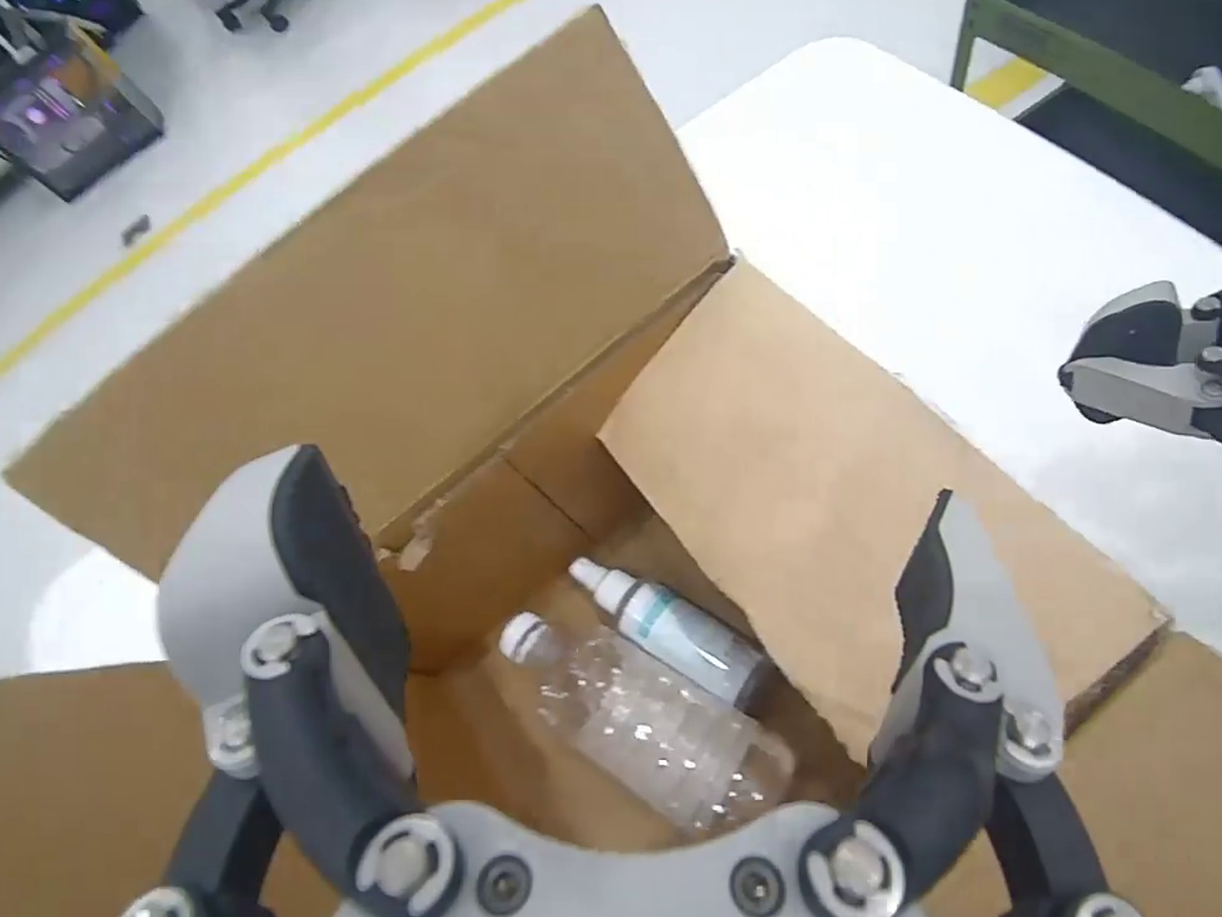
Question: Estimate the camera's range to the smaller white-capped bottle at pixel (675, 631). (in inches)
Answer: approximately 13.7 in

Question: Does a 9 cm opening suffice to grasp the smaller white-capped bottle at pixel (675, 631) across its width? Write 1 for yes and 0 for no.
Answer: 1

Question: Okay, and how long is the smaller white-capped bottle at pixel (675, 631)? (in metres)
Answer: approximately 0.140 m

